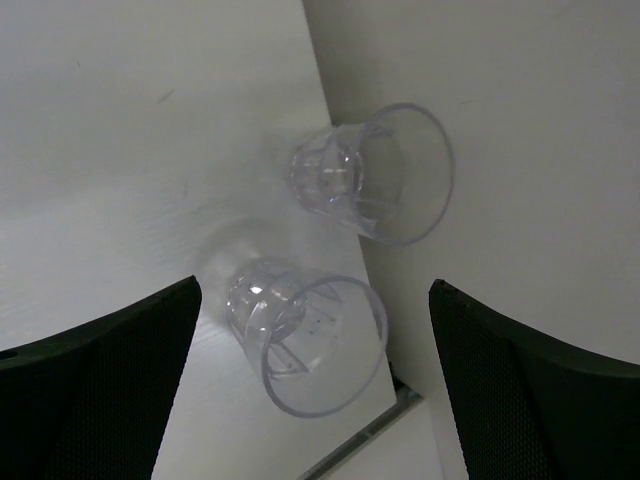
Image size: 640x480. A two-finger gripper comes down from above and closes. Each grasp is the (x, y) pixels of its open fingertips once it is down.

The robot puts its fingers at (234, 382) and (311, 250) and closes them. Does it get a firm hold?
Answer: Yes

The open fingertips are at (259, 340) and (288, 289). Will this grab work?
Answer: No

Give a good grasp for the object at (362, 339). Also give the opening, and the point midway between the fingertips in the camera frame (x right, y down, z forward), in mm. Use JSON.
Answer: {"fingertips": [[228, 360], [329, 254]], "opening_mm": 90, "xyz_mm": [-29, 42, 244]}

